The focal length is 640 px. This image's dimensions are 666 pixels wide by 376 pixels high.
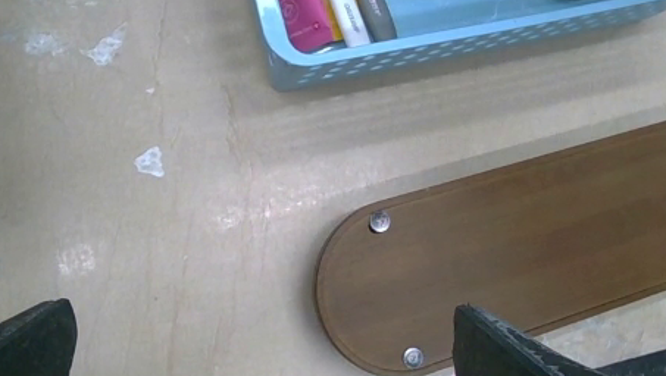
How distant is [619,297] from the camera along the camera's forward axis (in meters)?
0.393

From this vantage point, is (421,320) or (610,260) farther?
(610,260)

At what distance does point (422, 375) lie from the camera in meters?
0.358

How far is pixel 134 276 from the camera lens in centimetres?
35.0

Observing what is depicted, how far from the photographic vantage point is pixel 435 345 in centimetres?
36.1

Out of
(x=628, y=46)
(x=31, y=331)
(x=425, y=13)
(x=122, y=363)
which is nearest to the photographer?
(x=31, y=331)

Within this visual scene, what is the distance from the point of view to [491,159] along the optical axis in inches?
16.16

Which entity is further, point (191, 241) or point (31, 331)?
point (191, 241)

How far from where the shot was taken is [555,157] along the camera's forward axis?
39.1 centimetres

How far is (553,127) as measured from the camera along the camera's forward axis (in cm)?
42.3

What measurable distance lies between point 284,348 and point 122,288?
0.099 metres

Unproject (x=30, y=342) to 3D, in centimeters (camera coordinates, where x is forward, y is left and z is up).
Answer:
(11.7, 5.8, -3.0)

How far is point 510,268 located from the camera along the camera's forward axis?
1.235 feet

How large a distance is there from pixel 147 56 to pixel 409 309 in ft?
0.685

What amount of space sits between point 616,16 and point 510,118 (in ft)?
0.276

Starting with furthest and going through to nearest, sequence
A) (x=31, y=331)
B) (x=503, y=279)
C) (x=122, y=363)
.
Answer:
(x=503, y=279) → (x=122, y=363) → (x=31, y=331)

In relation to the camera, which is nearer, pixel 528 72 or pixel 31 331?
pixel 31 331

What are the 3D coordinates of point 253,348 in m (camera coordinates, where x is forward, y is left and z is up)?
(0.362, 0.046, -0.093)

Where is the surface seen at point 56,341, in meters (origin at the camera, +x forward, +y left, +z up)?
(0.131, 0.059, -0.033)

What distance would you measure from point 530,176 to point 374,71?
11.2 centimetres

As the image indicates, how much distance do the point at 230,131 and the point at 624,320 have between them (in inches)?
11.10

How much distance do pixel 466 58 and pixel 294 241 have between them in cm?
16.2

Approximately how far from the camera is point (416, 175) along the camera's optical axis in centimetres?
39.7
